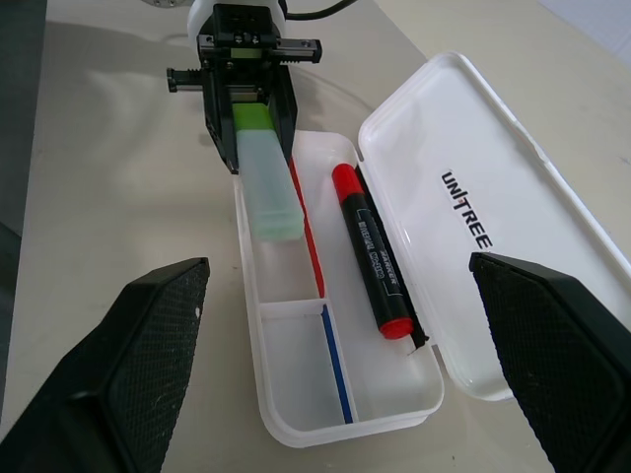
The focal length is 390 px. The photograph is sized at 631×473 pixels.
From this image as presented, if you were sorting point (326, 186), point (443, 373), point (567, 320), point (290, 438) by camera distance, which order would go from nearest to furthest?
point (567, 320) → point (290, 438) → point (443, 373) → point (326, 186)

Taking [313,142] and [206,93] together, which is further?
[313,142]

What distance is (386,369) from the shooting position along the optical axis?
0.21 m

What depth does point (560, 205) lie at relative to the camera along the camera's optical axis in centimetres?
18.2

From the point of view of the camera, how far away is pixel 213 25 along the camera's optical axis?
0.745 ft

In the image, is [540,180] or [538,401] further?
[540,180]

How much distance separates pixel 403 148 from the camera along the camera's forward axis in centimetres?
25.9

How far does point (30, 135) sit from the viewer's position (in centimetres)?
27.0

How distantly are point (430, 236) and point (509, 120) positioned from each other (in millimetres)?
76

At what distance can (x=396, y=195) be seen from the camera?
255 millimetres

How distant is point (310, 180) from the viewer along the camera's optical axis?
0.935 ft

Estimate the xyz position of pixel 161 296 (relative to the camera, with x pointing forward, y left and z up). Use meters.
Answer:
(0.072, 0.028, -0.011)

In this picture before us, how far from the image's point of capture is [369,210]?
248mm

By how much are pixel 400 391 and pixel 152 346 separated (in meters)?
0.16

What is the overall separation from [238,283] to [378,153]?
0.13 m

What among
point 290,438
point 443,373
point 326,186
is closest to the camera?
point 290,438

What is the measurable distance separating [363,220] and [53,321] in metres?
0.17

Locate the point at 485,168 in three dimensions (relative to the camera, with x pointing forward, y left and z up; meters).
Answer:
(0.213, -0.097, 0.037)

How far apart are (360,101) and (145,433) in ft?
1.16

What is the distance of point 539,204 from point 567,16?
2.509ft

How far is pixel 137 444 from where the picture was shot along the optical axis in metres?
0.06

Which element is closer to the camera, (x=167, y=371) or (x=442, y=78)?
(x=167, y=371)

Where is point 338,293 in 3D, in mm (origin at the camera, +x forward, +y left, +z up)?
(233, -17, -34)
